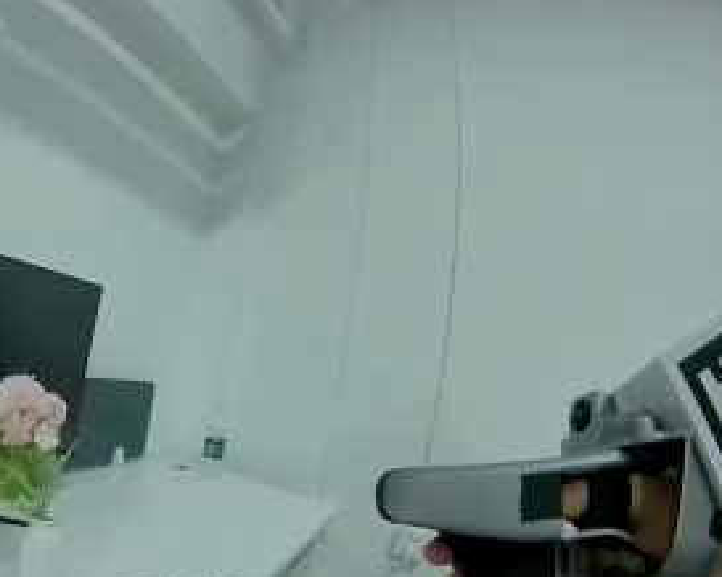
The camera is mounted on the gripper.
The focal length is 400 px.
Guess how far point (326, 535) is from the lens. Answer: 108.8 cm
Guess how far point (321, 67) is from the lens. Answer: 154.4 cm
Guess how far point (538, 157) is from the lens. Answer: 131.4 cm
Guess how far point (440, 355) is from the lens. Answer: 119.7 cm
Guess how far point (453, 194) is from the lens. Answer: 132.8 cm
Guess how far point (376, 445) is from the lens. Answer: 115.0 cm
